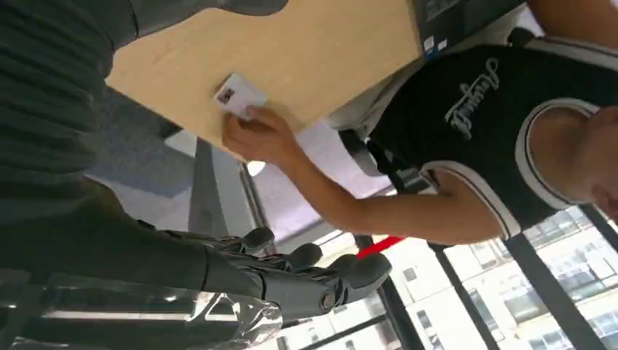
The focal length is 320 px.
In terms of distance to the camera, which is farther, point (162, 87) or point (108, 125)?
point (108, 125)

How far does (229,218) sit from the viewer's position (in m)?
1.362

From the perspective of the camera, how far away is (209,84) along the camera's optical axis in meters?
0.468

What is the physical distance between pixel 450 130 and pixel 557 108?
0.616 feet

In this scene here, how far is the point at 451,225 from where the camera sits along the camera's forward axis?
61.6 cm

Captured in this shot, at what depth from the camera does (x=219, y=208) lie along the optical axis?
4.454ft

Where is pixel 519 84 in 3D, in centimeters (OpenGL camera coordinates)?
(40.0, 17.8, -59.6)

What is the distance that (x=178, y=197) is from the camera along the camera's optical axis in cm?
225.3

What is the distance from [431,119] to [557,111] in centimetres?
23.8

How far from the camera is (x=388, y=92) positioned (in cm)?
85.9

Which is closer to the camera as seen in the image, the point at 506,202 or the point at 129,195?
the point at 506,202

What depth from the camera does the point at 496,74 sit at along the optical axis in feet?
2.074

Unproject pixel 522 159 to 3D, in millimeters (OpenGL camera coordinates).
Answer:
(386, 33, -568)

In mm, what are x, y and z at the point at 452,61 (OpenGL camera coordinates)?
(325, 263, -711)

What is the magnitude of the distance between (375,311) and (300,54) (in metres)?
3.591

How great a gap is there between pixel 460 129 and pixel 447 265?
3.030 m

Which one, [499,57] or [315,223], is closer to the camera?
[499,57]

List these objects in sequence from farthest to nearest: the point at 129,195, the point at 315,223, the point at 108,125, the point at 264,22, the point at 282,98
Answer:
the point at 315,223
the point at 129,195
the point at 108,125
the point at 282,98
the point at 264,22

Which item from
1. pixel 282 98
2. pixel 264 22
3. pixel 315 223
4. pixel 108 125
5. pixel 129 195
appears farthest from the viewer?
pixel 315 223

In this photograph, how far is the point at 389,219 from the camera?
2.063ft

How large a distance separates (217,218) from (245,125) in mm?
887

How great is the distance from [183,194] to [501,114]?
6.837 feet

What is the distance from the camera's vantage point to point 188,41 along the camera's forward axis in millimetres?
395
